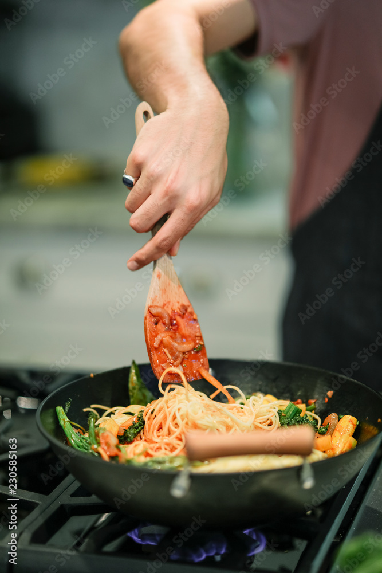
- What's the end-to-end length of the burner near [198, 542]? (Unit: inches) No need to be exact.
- It's about 5 inches long.
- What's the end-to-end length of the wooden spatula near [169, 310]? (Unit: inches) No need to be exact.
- It's about 12 inches long.
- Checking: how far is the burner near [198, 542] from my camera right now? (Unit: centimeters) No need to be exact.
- Roughly 66 centimeters.
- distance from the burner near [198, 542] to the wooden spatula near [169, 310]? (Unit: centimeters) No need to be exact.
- Best guess: 26 centimeters.
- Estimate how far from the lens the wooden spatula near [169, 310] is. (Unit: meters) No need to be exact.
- Approximately 0.83 meters.
